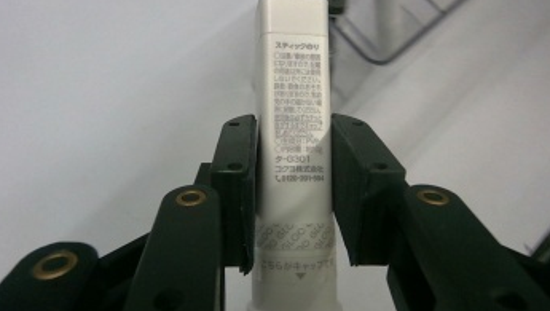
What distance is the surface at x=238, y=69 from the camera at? 22.3 centimeters
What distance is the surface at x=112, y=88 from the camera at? 20.9 centimeters
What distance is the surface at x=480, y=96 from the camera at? 24.2 centimeters
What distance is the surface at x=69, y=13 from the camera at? 21.8 centimeters
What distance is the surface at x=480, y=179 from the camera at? 22.5 centimeters
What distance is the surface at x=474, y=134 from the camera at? 23.3 centimeters
